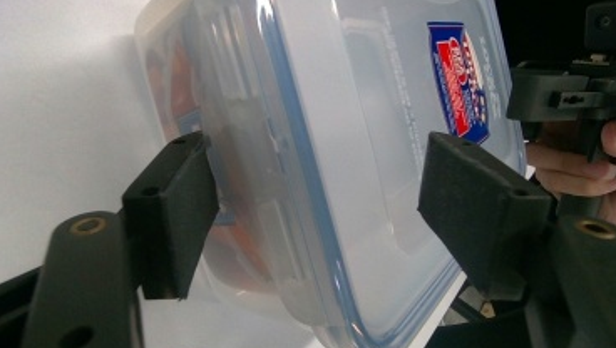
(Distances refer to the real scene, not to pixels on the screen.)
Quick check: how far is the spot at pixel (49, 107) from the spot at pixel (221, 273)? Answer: It's about 7.8 cm.
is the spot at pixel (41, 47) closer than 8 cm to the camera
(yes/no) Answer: no
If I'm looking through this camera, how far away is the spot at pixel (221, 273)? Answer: Close to 13.3 cm.
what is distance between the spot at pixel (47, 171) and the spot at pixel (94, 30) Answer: That's roughly 5.1 cm.
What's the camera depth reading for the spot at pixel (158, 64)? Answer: 11.9 cm, roughly.
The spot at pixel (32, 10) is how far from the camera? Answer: 10.7 cm from the camera.
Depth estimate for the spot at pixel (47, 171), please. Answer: Looks like 10.2 cm.
